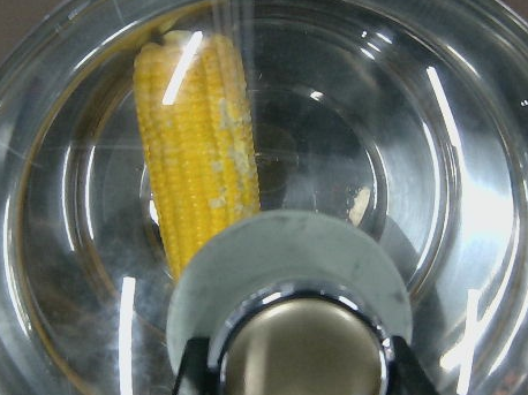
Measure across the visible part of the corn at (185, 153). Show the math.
Physical size ≈ 4.7 cm
Opposite edges: (146, 160), (251, 142)
Size in the image = √((251 - 146)² + (160 - 142)²) = 107 px
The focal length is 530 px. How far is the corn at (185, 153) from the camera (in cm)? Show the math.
Distance from the camera = focal length × physical size / size in the image = 530 × 4.7 / 107 = 23.3 cm
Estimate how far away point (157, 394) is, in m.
0.25
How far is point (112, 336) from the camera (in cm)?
24.7
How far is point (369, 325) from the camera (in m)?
0.14
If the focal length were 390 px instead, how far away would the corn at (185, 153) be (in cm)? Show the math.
Distance from the camera = focal length × physical size / size in the image = 390 × 4.7 / 107 = 17.1 cm
